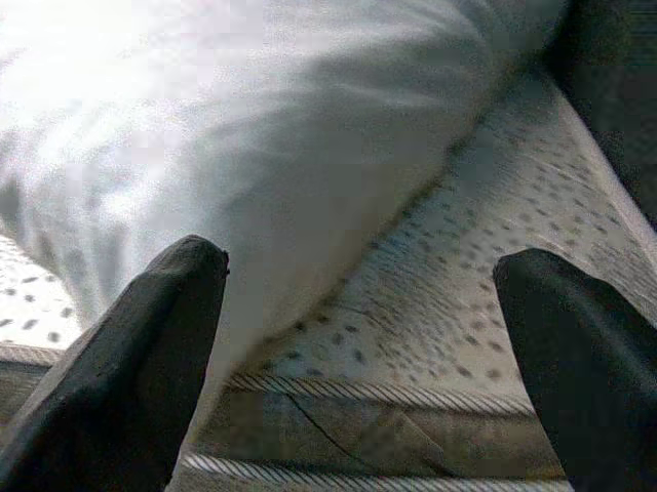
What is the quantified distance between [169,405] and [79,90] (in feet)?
0.586

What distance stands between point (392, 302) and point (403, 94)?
0.129m

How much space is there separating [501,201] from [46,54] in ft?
1.059

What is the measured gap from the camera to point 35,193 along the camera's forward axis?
0.623ft

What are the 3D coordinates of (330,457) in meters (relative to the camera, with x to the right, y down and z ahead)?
(0.000, 0.117, 0.230)

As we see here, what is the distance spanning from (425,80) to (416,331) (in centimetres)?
15.9

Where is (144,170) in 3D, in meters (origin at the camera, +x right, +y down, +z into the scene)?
(-0.072, -0.028, 0.161)

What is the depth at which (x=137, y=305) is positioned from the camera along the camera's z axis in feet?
0.218

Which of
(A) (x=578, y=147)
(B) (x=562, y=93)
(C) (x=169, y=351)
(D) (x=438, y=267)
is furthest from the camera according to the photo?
(B) (x=562, y=93)

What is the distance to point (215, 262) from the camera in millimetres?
93

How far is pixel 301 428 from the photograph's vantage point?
228 millimetres

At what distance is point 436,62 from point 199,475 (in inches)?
11.52

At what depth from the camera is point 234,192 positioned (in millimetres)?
164

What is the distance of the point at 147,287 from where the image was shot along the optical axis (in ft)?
0.233

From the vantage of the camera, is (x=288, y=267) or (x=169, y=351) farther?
(x=288, y=267)

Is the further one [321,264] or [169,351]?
[321,264]

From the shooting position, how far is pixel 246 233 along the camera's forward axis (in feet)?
0.541

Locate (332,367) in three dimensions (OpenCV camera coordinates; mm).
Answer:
(1, 69, 235)

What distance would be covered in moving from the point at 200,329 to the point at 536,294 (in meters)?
0.067

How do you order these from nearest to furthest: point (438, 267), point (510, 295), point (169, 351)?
point (169, 351)
point (510, 295)
point (438, 267)

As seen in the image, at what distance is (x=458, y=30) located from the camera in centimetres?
30.0

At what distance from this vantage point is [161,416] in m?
0.067

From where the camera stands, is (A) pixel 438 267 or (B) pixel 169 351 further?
(A) pixel 438 267
